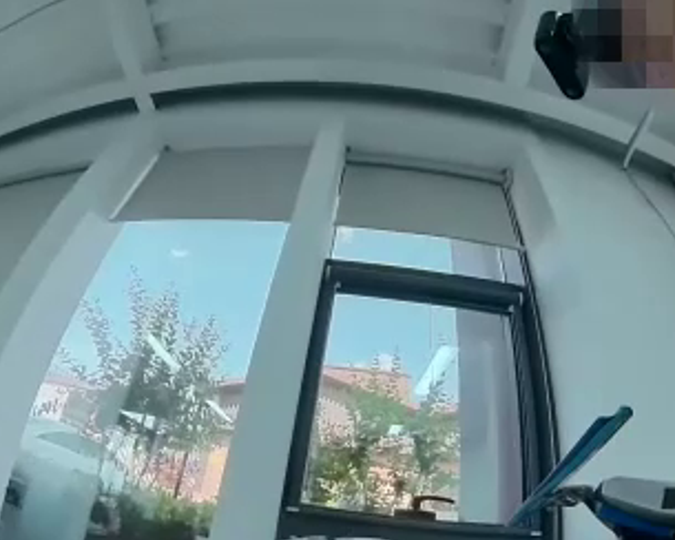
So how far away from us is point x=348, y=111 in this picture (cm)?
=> 149.0 cm
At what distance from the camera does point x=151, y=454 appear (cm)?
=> 88.0 cm
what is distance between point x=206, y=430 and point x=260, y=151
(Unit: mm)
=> 1232 mm
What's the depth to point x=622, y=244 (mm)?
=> 1015 mm
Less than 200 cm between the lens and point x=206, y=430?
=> yes
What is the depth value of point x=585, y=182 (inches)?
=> 49.4 in
